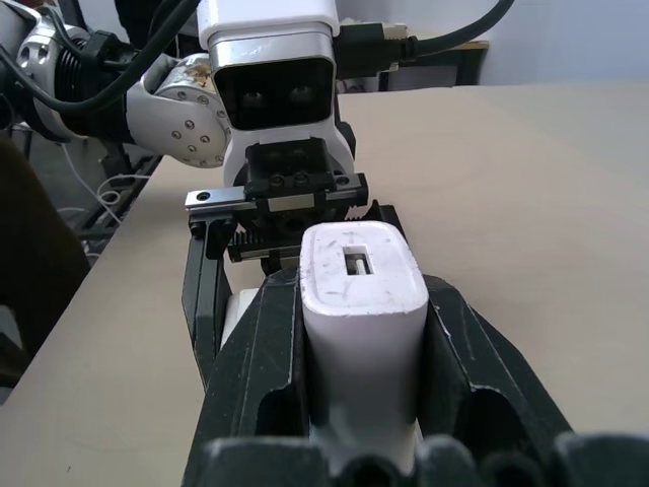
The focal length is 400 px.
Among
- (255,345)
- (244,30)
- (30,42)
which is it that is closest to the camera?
(255,345)

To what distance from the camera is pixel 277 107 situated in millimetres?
151

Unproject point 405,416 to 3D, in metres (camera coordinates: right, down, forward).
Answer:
(0.016, 0.033, 0.075)

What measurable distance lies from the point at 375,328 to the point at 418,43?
0.12 meters

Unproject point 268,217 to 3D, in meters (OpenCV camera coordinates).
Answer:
(-0.020, -0.010, 0.163)

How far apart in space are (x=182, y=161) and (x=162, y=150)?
0.045 feet

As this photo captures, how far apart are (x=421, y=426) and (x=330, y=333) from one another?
0.088 feet

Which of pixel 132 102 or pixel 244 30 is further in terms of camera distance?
pixel 132 102

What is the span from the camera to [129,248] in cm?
25.3

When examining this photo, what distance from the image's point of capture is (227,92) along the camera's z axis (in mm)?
140

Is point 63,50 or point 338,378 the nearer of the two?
point 338,378

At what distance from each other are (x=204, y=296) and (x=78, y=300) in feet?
0.37

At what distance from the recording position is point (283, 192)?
15.3 centimetres

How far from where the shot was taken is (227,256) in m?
0.24

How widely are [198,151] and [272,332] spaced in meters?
0.21

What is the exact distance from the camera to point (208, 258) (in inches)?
6.00

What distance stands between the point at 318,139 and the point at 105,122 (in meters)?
0.16

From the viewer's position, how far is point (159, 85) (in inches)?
9.41

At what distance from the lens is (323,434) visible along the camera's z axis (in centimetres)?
7.6

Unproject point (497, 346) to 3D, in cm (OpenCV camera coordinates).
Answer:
(2.8, 1.6, 6.3)

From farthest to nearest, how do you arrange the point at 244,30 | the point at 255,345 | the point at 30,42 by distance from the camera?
the point at 30,42 > the point at 244,30 > the point at 255,345

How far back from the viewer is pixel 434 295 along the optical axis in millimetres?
74
